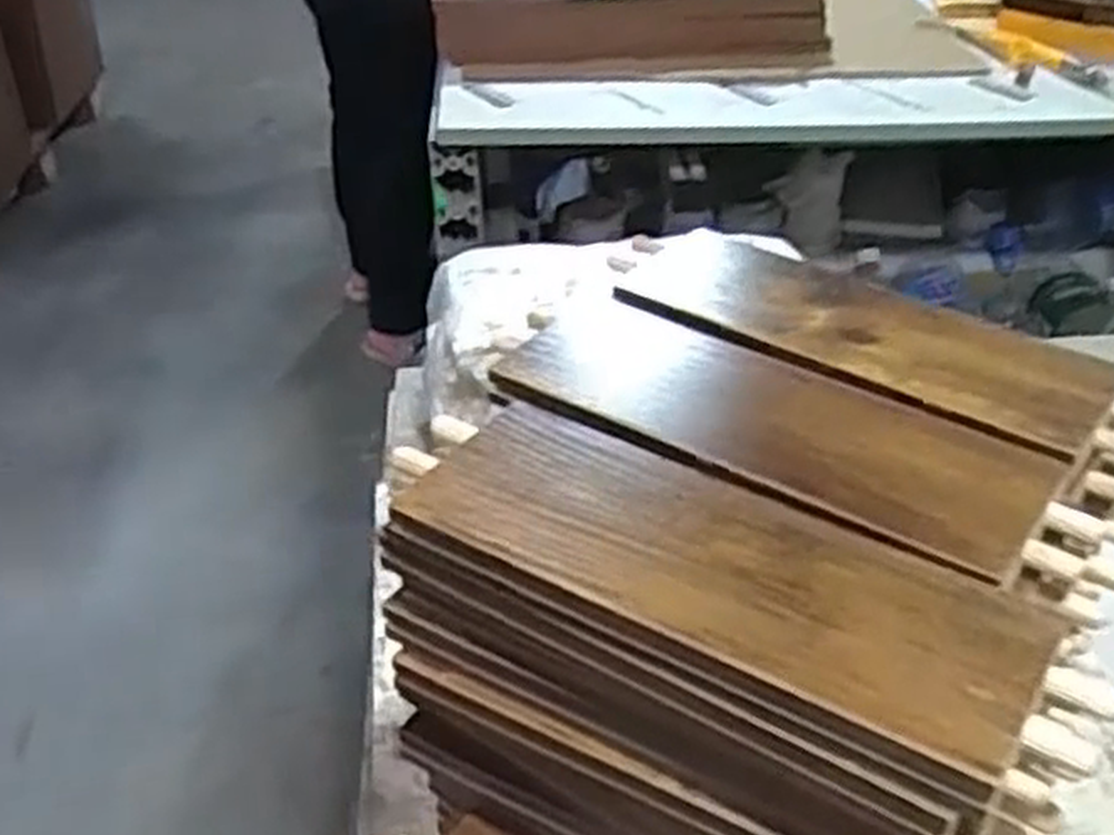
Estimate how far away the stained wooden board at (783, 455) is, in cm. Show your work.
Endpoints: (533, 336), (1040, 528)
True size ≈ 17.9 cm
Apparent size = sqrt((1040 - 533)^2 + (528 - 336)^2) = 542 px
Focal length ≈ 1190 px
Distance = focal length * true size / apparent size = 1190 * 17.9 / 542 = 39.3 cm
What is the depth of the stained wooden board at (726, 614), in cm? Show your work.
Endpoints: (419, 478), (1028, 716)
True size ≈ 18.5 cm
Apparent size = sqrt((1028 - 419)^2 + (716 - 478)^2) = 654 px
Distance = focal length * true size / apparent size = 1190 * 18.5 / 654 = 33.7 cm
